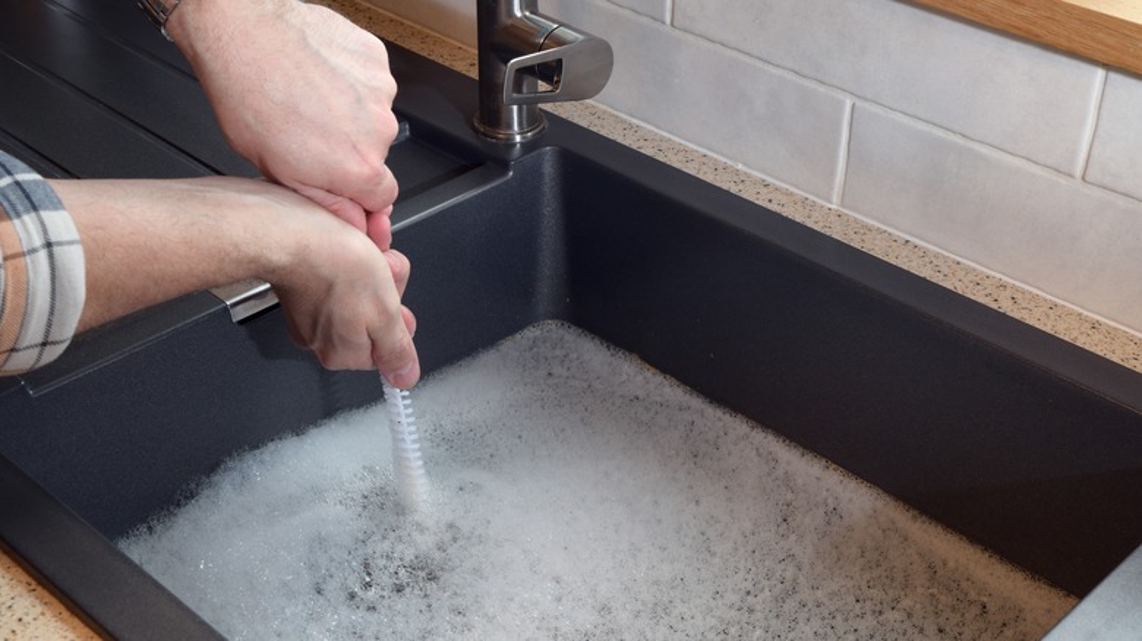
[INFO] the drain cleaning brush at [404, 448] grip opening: 0.02 m
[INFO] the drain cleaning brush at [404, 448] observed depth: 1.48 m
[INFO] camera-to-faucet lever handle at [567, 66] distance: 1.55 m
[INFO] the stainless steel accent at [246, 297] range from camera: 1.46 m
